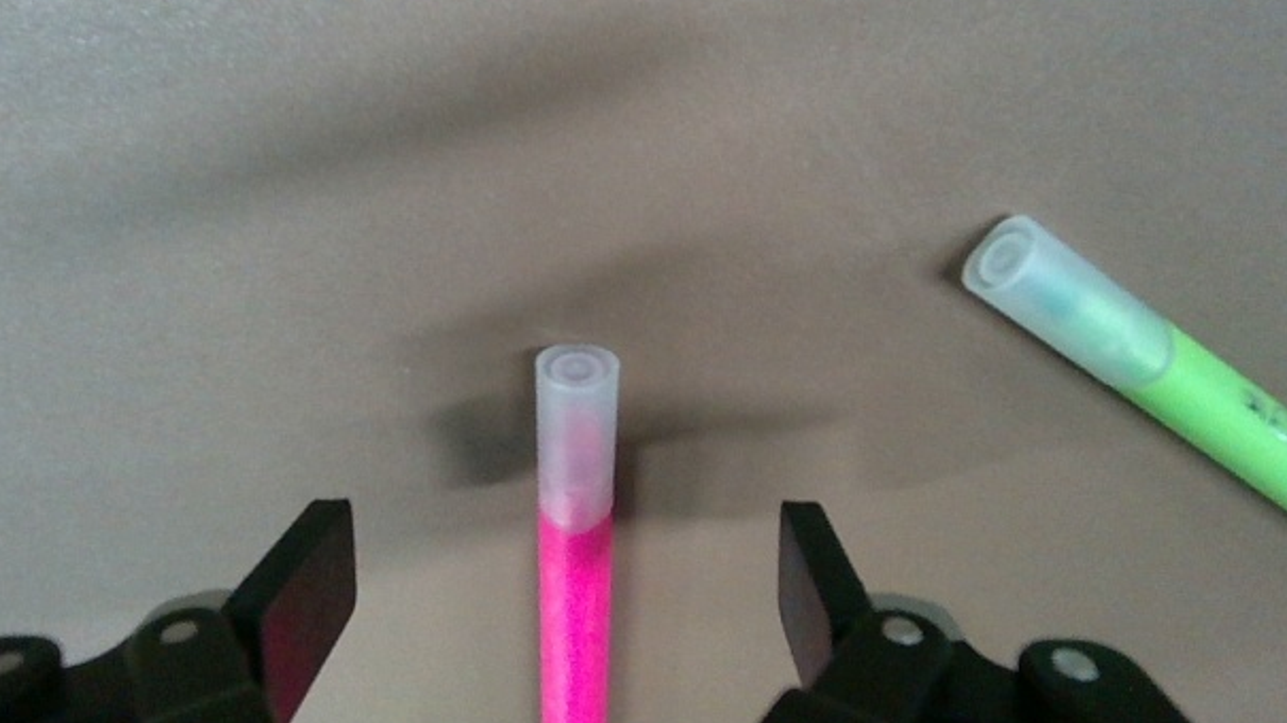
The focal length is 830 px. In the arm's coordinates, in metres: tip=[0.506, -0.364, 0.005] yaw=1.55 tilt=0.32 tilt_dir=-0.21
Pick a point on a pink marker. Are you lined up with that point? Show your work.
Pink marker: at (577, 626)
Spot straight below the gripper: (566, 546)
Offset right in the picture ≈ 0.000 m
Offset up in the picture ≈ -0.024 m
Picture right, in the arm's axes = (cos(yaw), sin(yaw)) = (cos(1.55), sin(1.55)) = (0.021, 1.000)
Picture up, in the arm's axes = (-sin(yaw), cos(yaw)) = (-1.000, 0.021)
Move = offset right × picture right + offset up × picture up = 0.000 × (0.021, 1.000) + (-0.024) × (-1.000, 0.021) = (0.024, -0.001) m
New position = tip + move = (0.506, -0.364) + (0.024, -0.001) = (0.530, -0.365) m
Length of the move = √(0.024² + (-0.001)²) = 0.024 m
Lined up (within 0.02 m)? 0.024 ≥ 0.02, so no
